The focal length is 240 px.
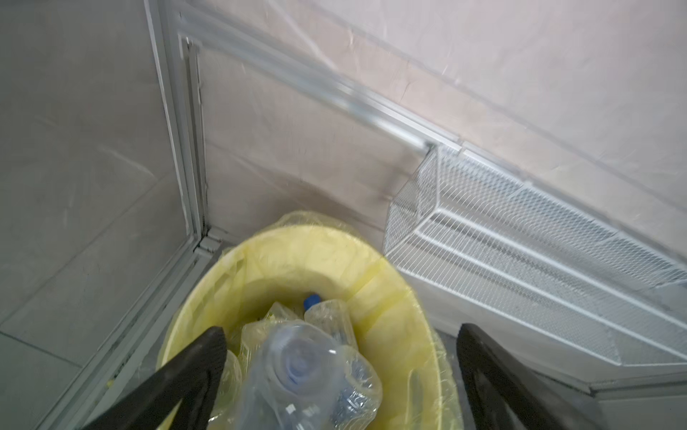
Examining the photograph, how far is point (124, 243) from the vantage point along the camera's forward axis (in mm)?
384

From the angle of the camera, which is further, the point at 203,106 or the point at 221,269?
the point at 203,106

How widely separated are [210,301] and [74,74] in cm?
24.5

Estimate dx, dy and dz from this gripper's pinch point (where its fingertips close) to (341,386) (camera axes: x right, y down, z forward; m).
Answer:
(-0.001, 0.141, 0.176)

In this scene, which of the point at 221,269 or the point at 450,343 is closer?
the point at 221,269

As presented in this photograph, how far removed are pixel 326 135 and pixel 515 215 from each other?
30.6cm

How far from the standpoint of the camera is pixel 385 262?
0.315 m

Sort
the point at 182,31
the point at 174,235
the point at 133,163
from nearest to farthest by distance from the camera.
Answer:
the point at 182,31 → the point at 133,163 → the point at 174,235

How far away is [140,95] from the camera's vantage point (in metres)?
0.307

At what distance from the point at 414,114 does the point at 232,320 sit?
1.215ft

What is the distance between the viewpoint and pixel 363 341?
0.384 m

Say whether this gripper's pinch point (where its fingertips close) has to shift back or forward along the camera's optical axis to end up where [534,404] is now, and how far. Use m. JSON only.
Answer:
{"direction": "back", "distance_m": 0.034}

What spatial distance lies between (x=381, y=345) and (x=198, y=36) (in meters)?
0.450

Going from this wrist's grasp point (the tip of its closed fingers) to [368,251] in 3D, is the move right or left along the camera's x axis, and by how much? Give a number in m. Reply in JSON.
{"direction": "right", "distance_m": 0.034}

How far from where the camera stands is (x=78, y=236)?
0.988 feet

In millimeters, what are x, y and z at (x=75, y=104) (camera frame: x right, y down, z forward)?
(-269, -92, 240)

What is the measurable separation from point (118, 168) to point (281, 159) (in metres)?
0.216

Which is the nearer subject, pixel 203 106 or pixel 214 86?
pixel 214 86

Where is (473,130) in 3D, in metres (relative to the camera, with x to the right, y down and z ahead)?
(0.168, -0.088, 0.311)

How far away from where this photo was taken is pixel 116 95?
27.7 centimetres

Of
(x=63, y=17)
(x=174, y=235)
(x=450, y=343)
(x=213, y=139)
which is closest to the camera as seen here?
(x=63, y=17)

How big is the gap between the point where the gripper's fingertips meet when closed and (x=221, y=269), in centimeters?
20.3

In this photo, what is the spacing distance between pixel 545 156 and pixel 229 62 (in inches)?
17.01

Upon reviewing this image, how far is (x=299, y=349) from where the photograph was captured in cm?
27.7

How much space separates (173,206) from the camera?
47.4cm

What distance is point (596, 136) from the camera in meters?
0.285

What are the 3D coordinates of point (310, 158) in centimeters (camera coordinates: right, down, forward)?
(-5.5, -7.1, 39.7)
